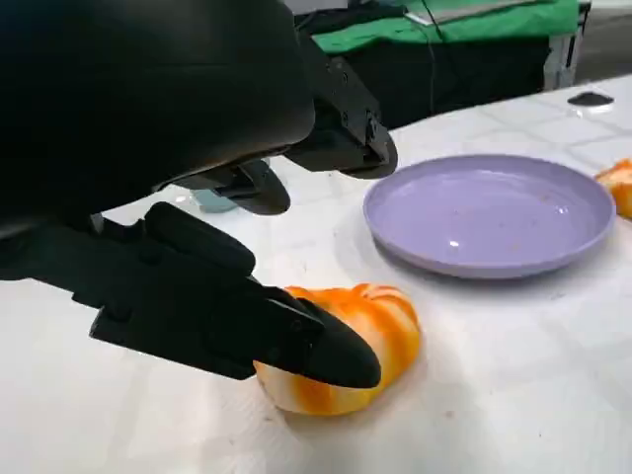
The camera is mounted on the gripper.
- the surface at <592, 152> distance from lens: 444 mm
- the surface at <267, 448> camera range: 205 mm
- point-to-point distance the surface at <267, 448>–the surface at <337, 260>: 171 mm
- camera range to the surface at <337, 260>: 342 mm
